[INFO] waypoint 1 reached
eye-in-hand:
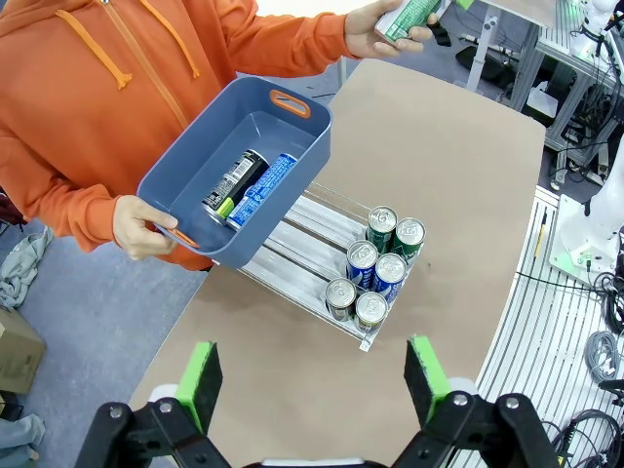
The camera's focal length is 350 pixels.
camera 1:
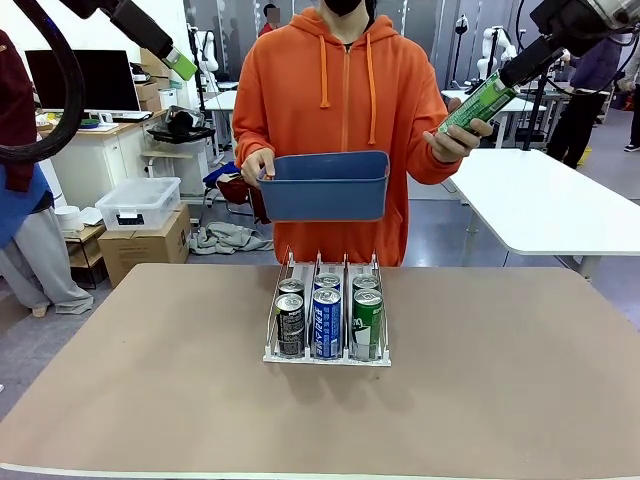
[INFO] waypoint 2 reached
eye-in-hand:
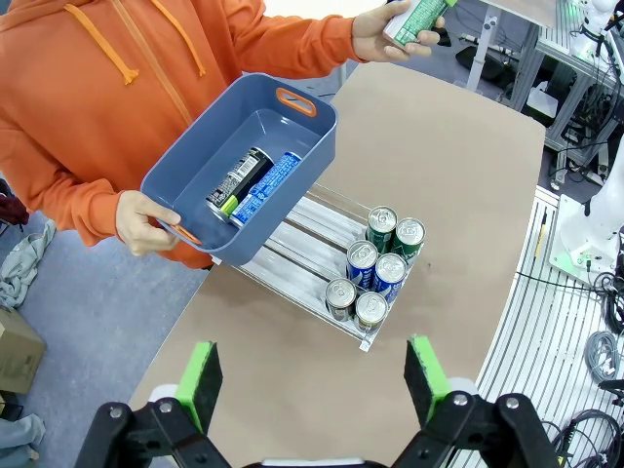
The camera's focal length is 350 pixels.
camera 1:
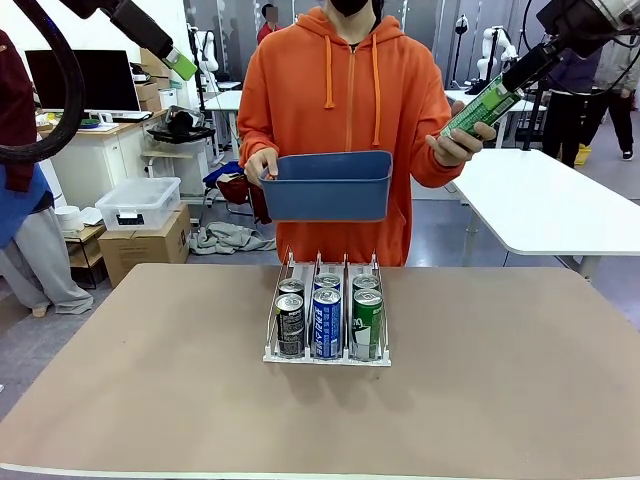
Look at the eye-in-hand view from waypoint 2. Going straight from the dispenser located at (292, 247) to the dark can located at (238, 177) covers 27.0 cm.
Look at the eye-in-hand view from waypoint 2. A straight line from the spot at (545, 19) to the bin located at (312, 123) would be 142.5 cm long.
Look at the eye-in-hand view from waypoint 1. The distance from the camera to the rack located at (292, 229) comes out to 75.8 cm.
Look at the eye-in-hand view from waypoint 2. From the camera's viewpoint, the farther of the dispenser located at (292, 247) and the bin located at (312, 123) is the dispenser.
